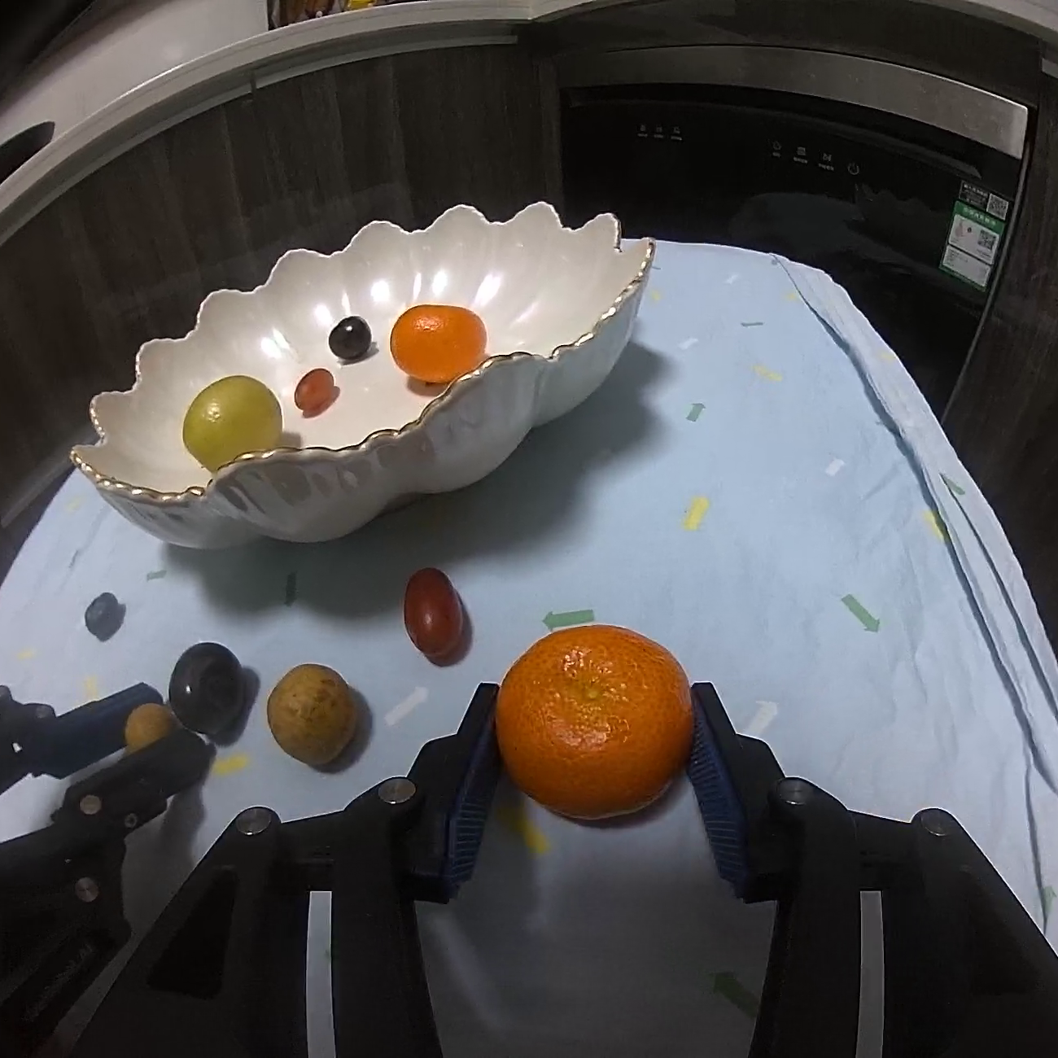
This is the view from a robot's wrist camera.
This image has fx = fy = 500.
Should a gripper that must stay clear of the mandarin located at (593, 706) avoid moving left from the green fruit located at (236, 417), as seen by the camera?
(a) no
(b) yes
a
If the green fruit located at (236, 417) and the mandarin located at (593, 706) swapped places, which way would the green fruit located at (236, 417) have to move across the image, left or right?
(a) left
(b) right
b
